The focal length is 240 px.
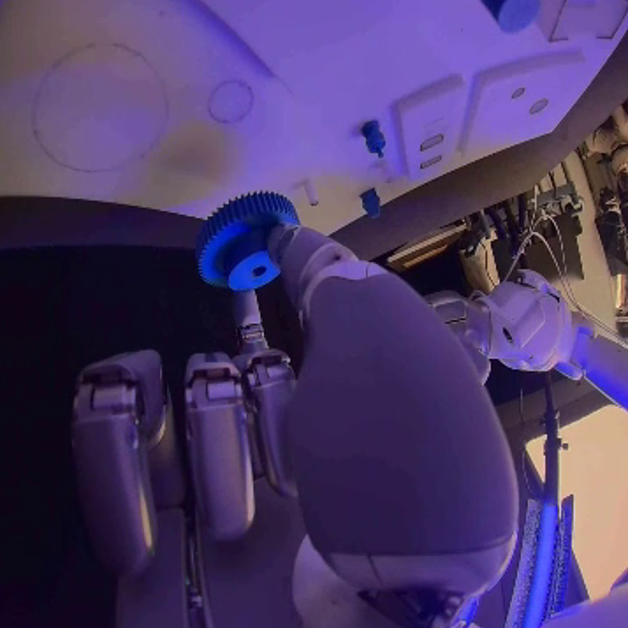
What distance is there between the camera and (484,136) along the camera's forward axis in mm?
180

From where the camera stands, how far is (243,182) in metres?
0.164

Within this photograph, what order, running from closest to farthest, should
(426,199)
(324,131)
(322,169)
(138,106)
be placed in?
(138,106) → (324,131) → (322,169) → (426,199)

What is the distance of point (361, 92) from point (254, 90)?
64mm

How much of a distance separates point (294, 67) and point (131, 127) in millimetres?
81

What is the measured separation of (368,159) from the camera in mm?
195

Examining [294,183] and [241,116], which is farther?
[294,183]

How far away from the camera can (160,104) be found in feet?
0.265

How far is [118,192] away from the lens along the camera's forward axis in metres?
0.111

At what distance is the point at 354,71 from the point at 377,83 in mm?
20

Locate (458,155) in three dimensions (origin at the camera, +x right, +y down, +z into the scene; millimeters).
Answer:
(156, -140, 212)

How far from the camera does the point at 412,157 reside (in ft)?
0.640

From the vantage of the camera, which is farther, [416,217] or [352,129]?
[416,217]

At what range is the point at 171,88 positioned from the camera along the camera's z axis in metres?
0.077

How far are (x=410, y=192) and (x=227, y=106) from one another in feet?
0.931

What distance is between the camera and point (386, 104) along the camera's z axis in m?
0.135

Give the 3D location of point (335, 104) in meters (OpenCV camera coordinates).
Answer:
(0.013, -0.102, 0.125)

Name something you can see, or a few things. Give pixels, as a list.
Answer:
- board (111,14)
